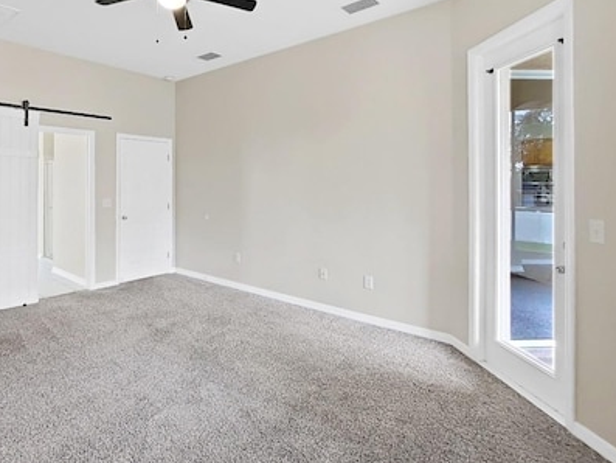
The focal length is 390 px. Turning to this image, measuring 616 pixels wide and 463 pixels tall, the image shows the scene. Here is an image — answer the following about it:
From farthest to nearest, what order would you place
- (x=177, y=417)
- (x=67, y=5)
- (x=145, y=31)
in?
(x=145, y=31) > (x=67, y=5) > (x=177, y=417)

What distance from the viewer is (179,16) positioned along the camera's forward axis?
2.54 meters

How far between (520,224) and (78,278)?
17.0ft

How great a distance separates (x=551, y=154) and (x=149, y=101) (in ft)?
15.4

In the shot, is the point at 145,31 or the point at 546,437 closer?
the point at 546,437

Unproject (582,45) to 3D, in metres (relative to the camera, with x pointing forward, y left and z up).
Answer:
(2.28, -1.44, 1.02)

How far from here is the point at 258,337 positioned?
3595 mm

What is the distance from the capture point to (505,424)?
8.56ft

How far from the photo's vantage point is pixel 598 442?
2.43 metres

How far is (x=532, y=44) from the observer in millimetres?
2703

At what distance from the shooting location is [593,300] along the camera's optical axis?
240 cm

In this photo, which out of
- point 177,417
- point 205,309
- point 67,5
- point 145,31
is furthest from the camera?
point 205,309

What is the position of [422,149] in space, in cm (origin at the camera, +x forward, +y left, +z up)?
(365, -98, 76)

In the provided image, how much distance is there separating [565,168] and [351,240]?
2.00 metres

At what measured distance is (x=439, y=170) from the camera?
3.59m

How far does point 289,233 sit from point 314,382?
6.60 ft

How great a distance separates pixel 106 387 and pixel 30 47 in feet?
12.4

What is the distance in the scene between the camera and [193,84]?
528 centimetres

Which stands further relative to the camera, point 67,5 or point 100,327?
point 100,327

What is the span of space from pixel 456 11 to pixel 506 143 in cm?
122

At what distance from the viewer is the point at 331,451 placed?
7.23 ft

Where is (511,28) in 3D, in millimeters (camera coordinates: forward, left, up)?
(2741, -1332, 1387)

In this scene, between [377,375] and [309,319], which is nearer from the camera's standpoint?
[377,375]
